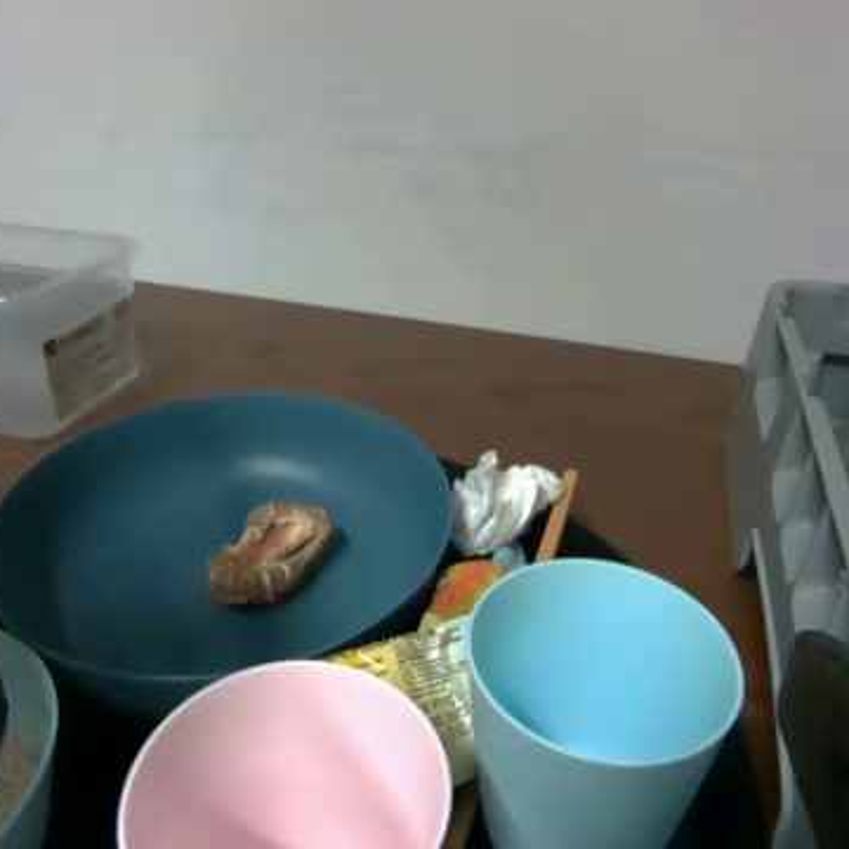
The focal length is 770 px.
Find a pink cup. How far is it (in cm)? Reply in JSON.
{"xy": [291, 762], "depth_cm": 21.4}
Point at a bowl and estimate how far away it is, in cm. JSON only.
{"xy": [112, 520], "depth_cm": 38.2}
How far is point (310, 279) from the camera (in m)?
0.68
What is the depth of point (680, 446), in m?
0.48
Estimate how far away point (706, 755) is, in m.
0.19
